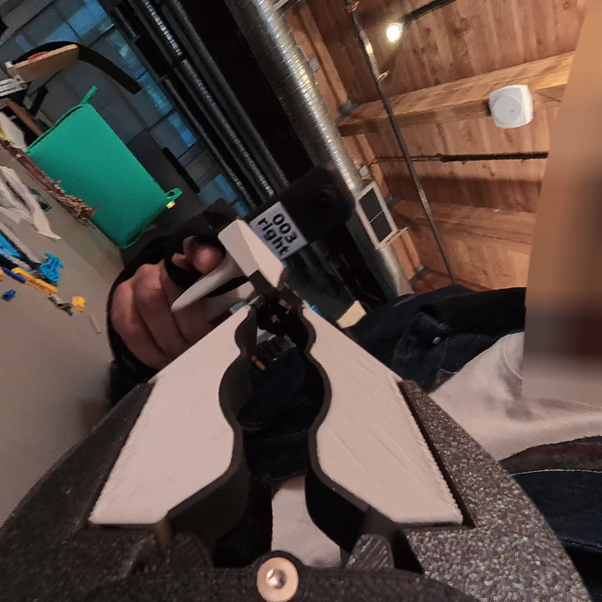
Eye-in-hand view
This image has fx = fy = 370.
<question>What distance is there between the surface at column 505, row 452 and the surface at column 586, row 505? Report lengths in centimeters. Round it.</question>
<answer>Around 6 centimeters</answer>
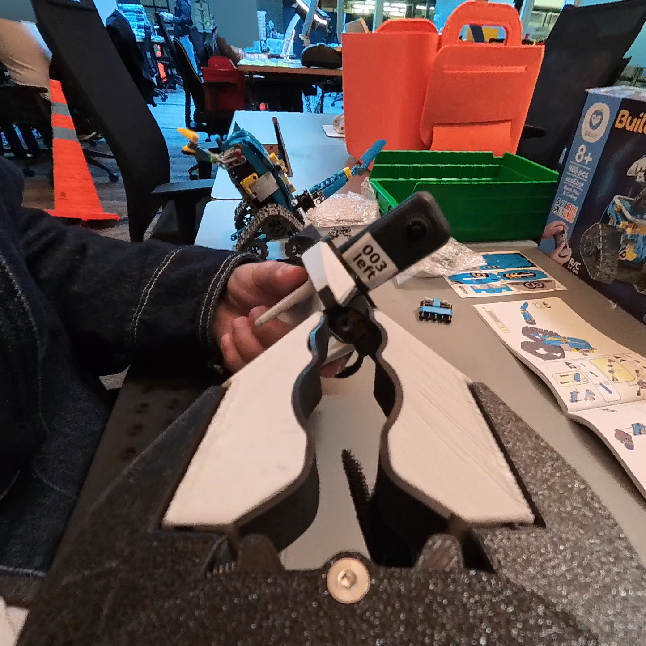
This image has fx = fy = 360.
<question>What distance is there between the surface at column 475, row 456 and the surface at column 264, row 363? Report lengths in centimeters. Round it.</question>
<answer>Around 6 centimeters</answer>
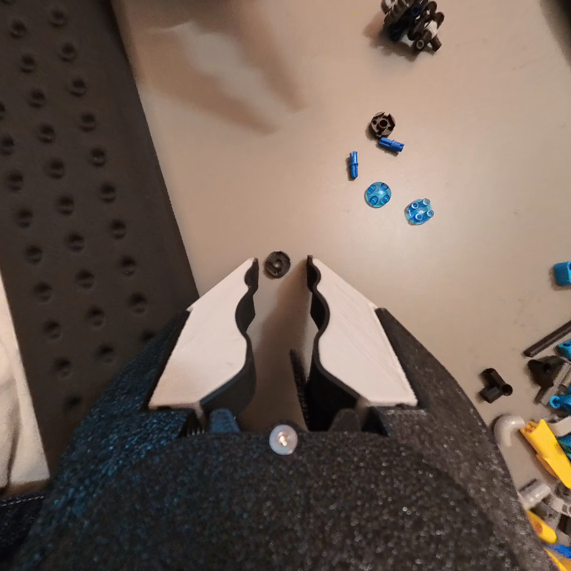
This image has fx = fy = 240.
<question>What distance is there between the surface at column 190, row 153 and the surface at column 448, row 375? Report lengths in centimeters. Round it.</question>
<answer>Around 18 centimeters</answer>
